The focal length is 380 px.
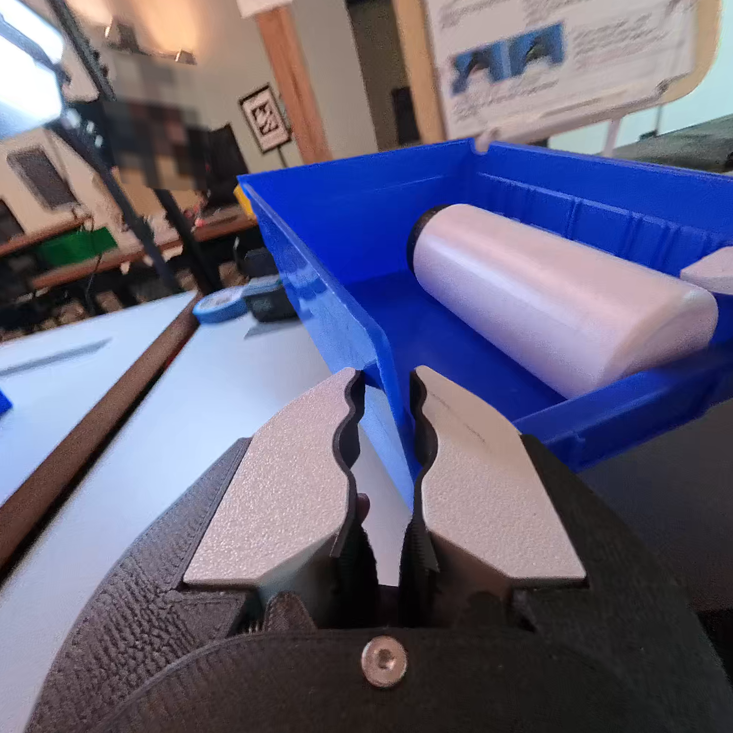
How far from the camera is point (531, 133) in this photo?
450mm

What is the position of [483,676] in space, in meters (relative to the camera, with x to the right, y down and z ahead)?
(0.015, 0.039, 0.044)

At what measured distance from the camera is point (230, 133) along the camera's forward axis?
98.95 inches

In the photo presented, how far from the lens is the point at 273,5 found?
2165 mm

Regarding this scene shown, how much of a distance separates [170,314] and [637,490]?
2.161ft

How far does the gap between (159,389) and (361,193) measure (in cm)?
35.0

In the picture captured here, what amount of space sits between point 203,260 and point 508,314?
58.65 inches

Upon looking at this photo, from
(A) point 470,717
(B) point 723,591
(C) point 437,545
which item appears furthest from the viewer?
(B) point 723,591

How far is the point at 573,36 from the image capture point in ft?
1.42

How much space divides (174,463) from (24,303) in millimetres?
2650

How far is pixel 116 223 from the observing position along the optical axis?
1.89m

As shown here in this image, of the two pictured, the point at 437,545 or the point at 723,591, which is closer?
the point at 437,545

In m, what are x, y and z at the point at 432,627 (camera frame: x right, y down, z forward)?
(0.028, 0.109, 0.147)

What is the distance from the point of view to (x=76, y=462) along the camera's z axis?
37.8 centimetres

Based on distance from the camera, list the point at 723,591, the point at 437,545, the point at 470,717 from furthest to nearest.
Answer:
1. the point at 723,591
2. the point at 437,545
3. the point at 470,717

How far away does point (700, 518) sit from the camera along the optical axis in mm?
186

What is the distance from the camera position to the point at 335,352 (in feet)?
0.62

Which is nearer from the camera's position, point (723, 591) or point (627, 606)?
point (627, 606)

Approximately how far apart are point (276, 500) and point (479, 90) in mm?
523

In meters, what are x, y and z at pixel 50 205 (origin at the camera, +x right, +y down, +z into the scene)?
(-1.886, -0.943, 2.511)

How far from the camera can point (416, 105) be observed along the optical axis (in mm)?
463

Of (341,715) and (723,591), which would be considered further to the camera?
(723,591)

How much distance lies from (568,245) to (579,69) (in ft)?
1.21
